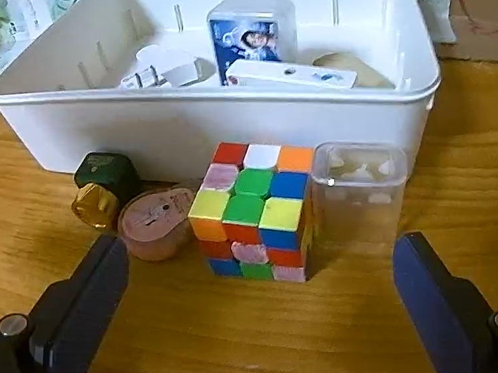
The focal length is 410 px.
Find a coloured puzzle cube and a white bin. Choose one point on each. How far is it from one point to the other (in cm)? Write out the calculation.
Coloured puzzle cube: pixel (250, 213), depth: about 18.8 cm
White bin: pixel (59, 96), depth: about 23.3 cm
Offset in the image plane: about 13.6 cm
Depth offset = 23.3 - 18.8 = 4.5 cm
Total distance = sqrt(offset in the image plane^2 + depth offset^2) = sqrt(13.6^2 + 4.5^2) = 14.3 cm
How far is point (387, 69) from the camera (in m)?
0.350
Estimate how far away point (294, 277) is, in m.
0.210
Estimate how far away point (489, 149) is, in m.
0.268
